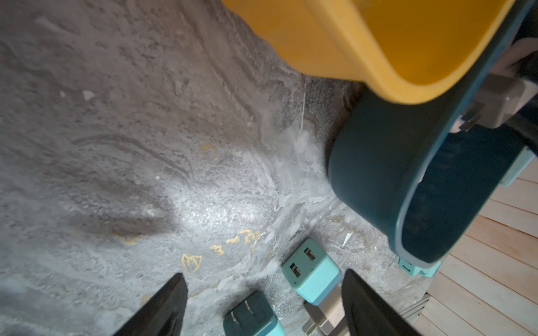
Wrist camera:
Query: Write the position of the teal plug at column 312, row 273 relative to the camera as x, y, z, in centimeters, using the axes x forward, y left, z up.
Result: (15.5, -4.0, -7.9)
